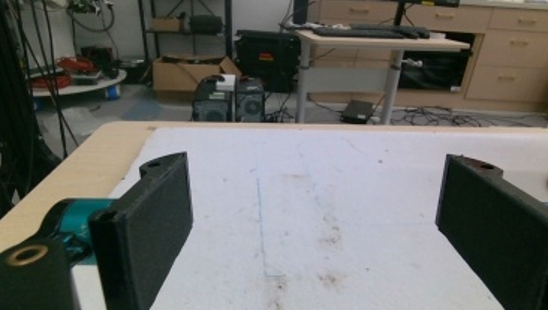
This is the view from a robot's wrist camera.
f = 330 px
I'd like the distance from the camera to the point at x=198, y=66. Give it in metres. 2.46
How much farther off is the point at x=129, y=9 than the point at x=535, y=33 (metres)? 0.40
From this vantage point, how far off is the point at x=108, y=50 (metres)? 2.88
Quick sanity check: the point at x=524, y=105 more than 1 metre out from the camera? Yes
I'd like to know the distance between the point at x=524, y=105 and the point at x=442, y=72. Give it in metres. 0.81
